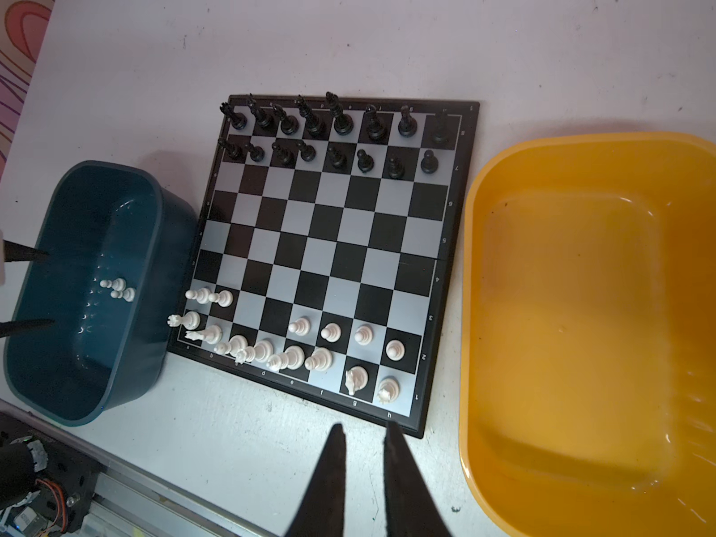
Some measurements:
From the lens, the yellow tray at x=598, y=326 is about 24 cm away.
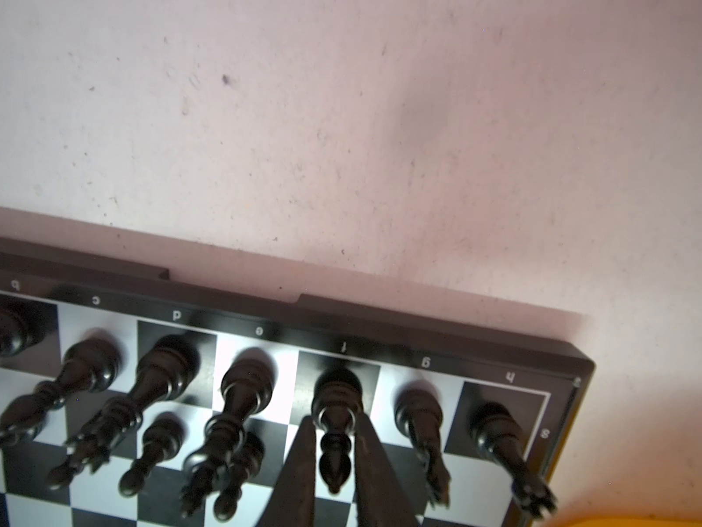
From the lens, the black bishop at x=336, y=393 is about 11 cm away.
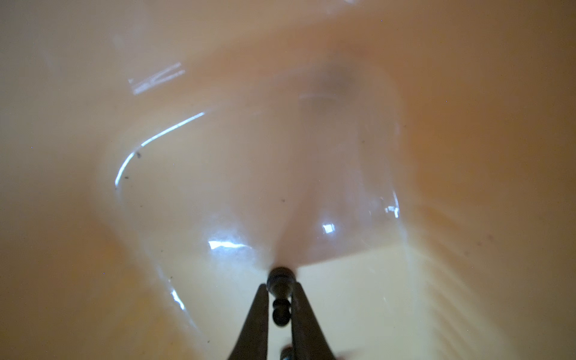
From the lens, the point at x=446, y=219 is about 8 cm away.
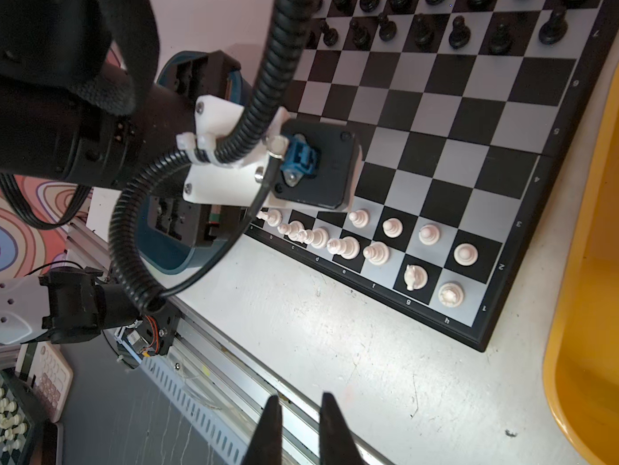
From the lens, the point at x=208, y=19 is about 45 cm away.
